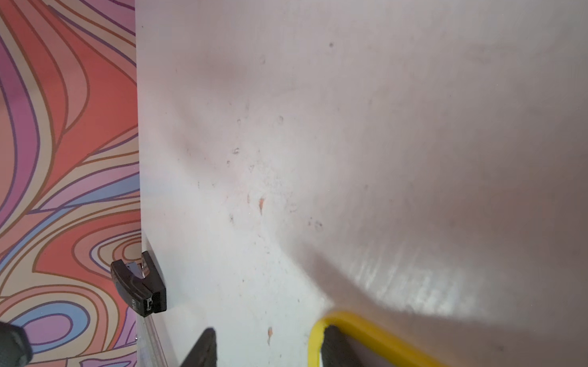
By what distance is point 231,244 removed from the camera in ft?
0.542

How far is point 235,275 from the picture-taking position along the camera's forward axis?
165 millimetres

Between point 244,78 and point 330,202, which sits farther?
point 244,78

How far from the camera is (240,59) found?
140 millimetres

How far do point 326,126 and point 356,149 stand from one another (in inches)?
0.59

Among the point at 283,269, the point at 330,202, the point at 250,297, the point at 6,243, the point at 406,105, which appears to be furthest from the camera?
the point at 6,243

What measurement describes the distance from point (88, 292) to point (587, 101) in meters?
0.605

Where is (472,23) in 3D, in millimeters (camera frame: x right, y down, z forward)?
(40, -34, 65)

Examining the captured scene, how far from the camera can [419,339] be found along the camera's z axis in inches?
3.15

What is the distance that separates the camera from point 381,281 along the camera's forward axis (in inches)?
3.46

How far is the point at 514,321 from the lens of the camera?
64 millimetres

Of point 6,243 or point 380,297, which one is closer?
point 380,297

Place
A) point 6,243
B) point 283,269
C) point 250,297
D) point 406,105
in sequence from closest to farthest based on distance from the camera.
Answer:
point 406,105 < point 283,269 < point 250,297 < point 6,243

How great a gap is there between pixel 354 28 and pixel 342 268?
0.076 meters

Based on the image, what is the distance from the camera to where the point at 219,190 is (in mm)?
173

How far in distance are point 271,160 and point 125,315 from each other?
55.5 cm

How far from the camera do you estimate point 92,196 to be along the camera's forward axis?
0.398 metres

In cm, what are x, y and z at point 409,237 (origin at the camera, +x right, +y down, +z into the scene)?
(3.3, 1.5, 8.0)

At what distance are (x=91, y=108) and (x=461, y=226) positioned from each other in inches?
17.84

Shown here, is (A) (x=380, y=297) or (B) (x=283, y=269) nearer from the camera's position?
(A) (x=380, y=297)

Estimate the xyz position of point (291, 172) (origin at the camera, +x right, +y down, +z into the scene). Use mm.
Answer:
(-2, -4, 117)

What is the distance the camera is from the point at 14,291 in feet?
1.241

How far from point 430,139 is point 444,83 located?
1.3cm
